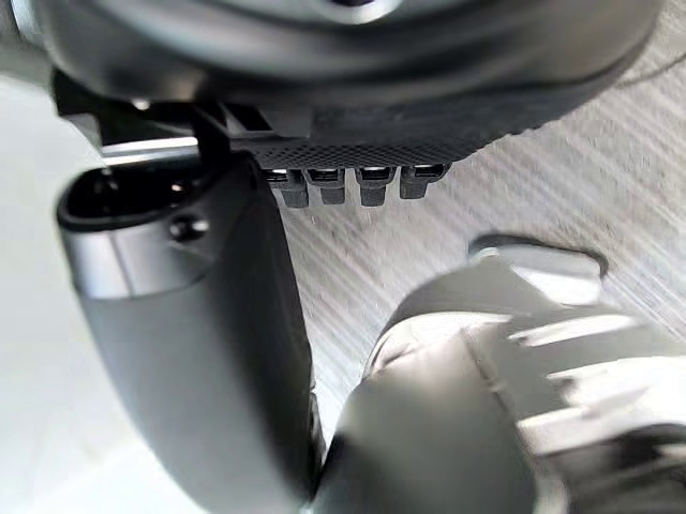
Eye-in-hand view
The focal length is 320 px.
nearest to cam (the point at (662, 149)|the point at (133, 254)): the point at (133, 254)
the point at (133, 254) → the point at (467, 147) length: 72mm
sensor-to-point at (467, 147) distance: 78mm
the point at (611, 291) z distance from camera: 506mm
